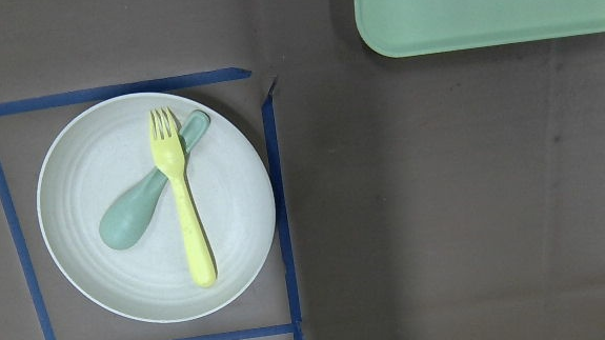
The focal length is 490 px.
> For a 40 centimetres opening, is the plate at [98, 157] narrow enough?
Yes
> I'd like the distance from the camera to the plate at [98, 157]. Use cm. Tell me briefly.
About 43 centimetres.
> How far off is the fork from whoever took this picture, in cm? Tell me briefly.
Roughly 41 centimetres.
